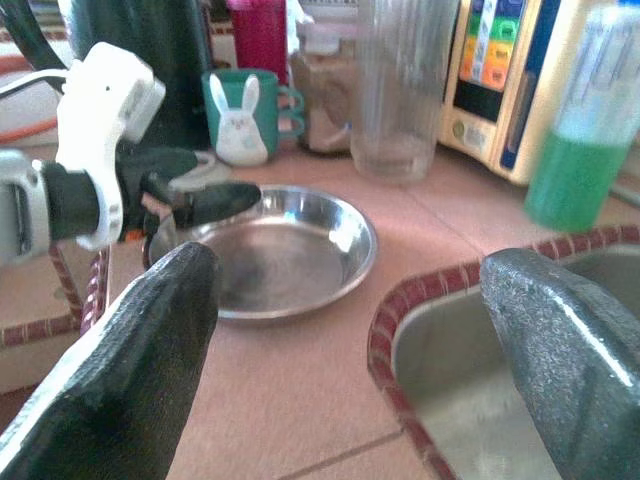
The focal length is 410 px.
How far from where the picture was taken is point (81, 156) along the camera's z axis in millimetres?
237

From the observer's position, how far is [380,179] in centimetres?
43.3

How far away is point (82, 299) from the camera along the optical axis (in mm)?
400

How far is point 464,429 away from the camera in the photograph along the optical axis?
35.8cm

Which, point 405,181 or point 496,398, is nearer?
point 496,398

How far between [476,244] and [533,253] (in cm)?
27.0

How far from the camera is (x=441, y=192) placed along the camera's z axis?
424 millimetres

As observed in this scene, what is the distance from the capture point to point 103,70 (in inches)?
9.28

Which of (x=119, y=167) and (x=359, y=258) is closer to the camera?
(x=119, y=167)

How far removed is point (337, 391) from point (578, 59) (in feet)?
0.988

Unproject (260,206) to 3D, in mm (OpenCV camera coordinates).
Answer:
(-54, -25, 363)

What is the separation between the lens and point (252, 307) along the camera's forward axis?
274 mm

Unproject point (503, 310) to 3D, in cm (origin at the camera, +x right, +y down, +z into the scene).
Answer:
(4.0, 1.7, 8.8)

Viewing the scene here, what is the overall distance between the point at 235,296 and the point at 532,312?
23.2cm

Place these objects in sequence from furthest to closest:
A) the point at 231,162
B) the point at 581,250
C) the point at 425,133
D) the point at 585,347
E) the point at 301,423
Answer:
1. the point at 231,162
2. the point at 425,133
3. the point at 581,250
4. the point at 301,423
5. the point at 585,347

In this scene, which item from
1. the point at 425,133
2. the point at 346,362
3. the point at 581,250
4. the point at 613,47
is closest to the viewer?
the point at 346,362

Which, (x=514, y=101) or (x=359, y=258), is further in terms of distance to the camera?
(x=514, y=101)

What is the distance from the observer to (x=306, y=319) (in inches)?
10.46

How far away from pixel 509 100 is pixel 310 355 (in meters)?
0.303

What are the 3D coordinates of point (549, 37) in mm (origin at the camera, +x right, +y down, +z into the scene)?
(190, -163, 329)

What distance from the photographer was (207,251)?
9.3 cm

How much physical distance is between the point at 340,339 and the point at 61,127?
0.217 meters

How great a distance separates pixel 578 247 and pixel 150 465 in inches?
15.09
